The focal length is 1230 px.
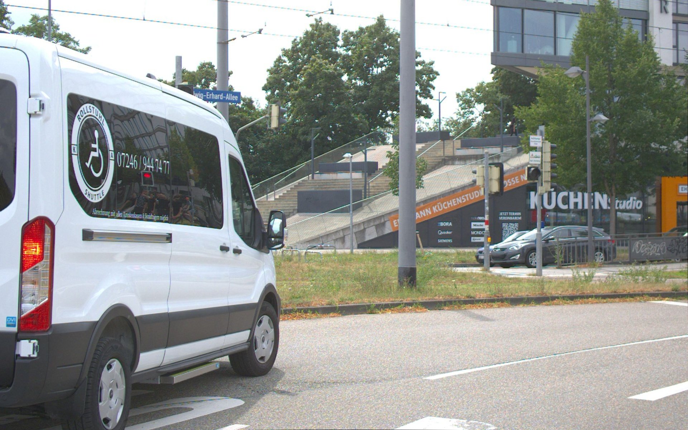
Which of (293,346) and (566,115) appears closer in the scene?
(293,346)

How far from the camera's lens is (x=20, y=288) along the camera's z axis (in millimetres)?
6553

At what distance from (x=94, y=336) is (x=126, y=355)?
66 centimetres

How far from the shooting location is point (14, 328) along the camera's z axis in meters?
6.55

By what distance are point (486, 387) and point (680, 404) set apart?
1747 millimetres

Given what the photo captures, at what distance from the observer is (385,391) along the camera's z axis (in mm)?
10919

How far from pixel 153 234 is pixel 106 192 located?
3.05 feet

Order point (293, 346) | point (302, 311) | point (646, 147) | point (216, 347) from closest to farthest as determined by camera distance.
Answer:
point (216, 347) < point (293, 346) < point (302, 311) < point (646, 147)

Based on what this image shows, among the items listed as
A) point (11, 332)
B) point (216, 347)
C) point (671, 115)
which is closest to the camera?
point (11, 332)

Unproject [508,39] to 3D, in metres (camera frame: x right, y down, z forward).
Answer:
(8.99, -9.17, 66.20)

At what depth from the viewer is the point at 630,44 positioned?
5122 cm

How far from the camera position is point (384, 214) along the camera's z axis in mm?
63449

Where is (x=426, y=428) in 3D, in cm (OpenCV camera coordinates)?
(63, 162, 917)

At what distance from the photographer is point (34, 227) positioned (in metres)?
6.52

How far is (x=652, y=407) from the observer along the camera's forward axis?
10.3 meters

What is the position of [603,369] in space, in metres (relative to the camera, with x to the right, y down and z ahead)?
(2.71, 1.64, 12.69)

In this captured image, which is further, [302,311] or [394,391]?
[302,311]

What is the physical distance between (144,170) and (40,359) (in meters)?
1.80

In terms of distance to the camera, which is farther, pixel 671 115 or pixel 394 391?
pixel 671 115

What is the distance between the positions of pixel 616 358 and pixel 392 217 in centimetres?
5006

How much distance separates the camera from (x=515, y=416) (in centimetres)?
983

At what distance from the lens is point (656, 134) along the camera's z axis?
50.2 metres

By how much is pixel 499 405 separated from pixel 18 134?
5.20m
